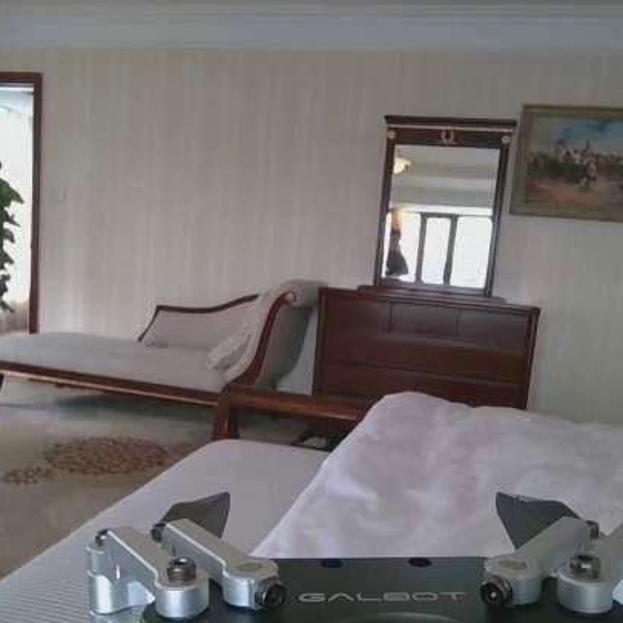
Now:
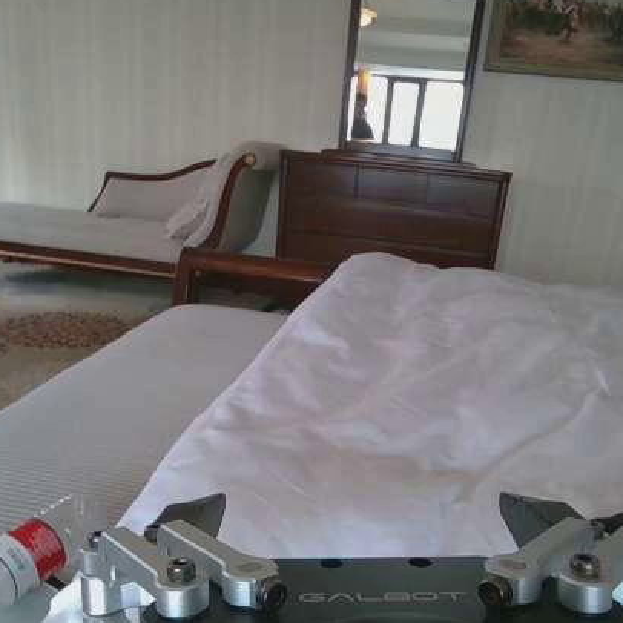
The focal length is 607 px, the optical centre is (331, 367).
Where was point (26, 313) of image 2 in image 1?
[73, 439]
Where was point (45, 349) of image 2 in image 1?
[88, 475]
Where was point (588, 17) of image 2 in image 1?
[605, 168]
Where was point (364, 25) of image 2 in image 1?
[397, 172]
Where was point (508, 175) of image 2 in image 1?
[537, 310]
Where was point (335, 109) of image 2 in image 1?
[370, 249]
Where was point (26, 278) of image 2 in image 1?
[76, 403]
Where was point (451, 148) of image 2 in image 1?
[481, 284]
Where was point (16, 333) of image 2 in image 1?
[62, 459]
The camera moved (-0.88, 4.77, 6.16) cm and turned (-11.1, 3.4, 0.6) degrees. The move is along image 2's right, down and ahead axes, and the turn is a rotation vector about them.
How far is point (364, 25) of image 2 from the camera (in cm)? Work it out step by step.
In image 1: (397, 172)
Lens distortion: small
Without the rotation = (397, 172) rotated by (11.1, -3.4, -0.6) degrees = (362, 33)
Shift in y = 33 - 25 = 8 px, too small to triangulate
Depth by eye ≈ 323.5 cm
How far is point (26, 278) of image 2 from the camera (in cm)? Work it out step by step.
In image 1: (76, 403)
Lens distortion: small
Without the rotation = (76, 403) rotated by (11.1, -3.4, -0.6) degrees = (30, 287)
Shift in y = 287 - 278 = 9 px, too small to triangulate
Depth by eye ≈ 355.4 cm
